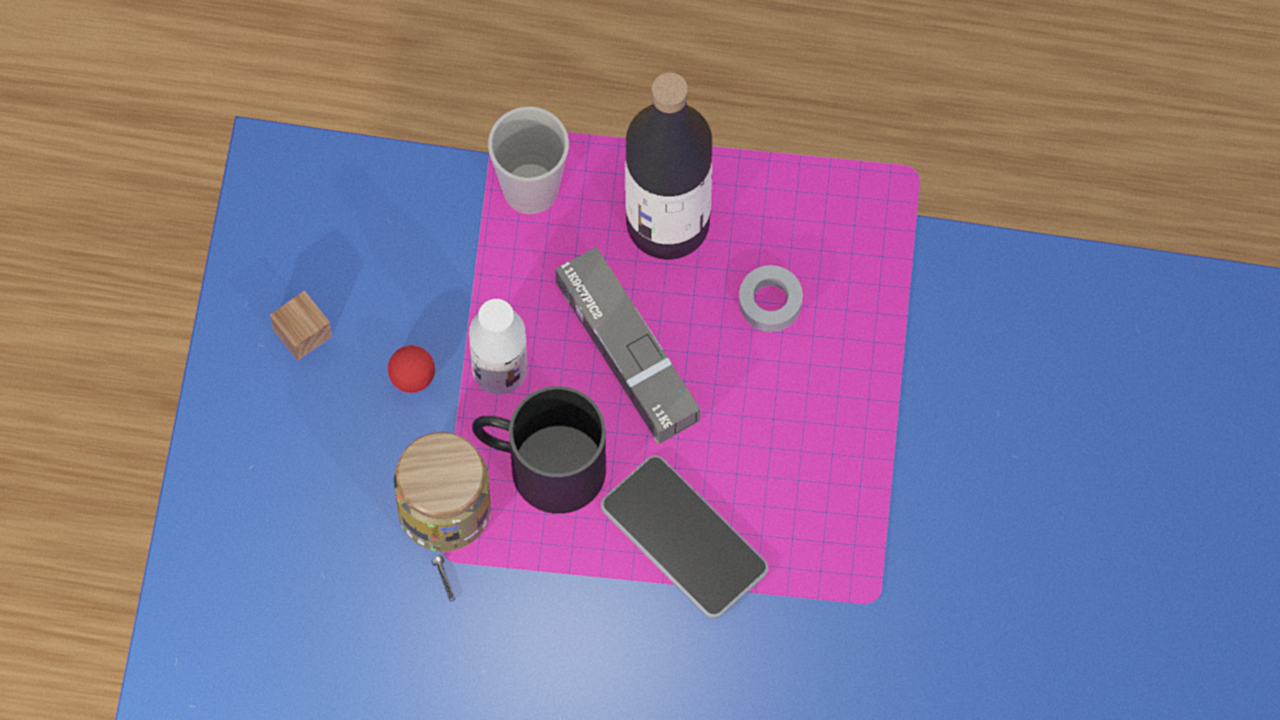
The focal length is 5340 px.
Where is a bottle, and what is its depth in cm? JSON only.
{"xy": [668, 173], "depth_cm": 462.1}
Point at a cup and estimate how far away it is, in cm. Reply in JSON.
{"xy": [529, 157], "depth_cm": 481.8}
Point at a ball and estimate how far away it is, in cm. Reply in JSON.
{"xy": [411, 369], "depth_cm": 472.4}
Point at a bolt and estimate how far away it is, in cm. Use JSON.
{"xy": [443, 576], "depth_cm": 469.2}
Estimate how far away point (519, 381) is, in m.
4.747
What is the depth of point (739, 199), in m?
4.822
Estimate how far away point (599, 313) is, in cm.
474.6
